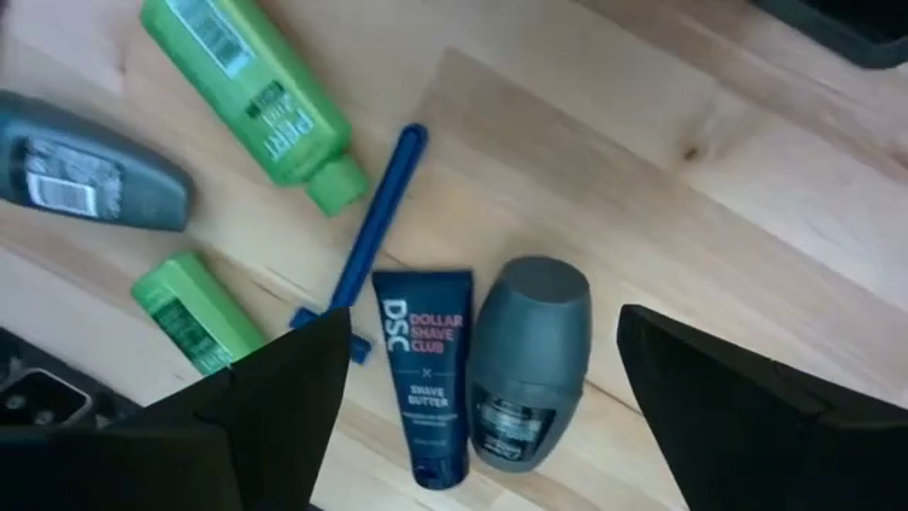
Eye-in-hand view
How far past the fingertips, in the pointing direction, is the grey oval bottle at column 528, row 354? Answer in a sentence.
The approach-axis offset between the TCP and the grey oval bottle at column 528, row 354 is 4.4 cm.
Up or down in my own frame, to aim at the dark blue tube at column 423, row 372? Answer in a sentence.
Pointing the TCP at the dark blue tube at column 423, row 372 means moving it in the image down.
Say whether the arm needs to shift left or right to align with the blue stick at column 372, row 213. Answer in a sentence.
Relative to my fingers, the blue stick at column 372, row 213 is on my left.
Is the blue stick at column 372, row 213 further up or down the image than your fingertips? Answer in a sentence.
In the image, the blue stick at column 372, row 213 appears further up.
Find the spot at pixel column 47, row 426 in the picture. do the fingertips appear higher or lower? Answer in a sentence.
In the picture, the fingertips appear higher than the spot at pixel column 47, row 426.
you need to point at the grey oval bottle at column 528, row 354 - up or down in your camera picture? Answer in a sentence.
To point straight at the grey oval bottle at column 528, row 354, the robot's hand shifts in its camera picture down.
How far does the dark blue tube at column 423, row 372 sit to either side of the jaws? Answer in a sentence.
Seen from the wrist camera, the dark blue tube at column 423, row 372 is offset from the fingertips by 2.3 cm to the left.
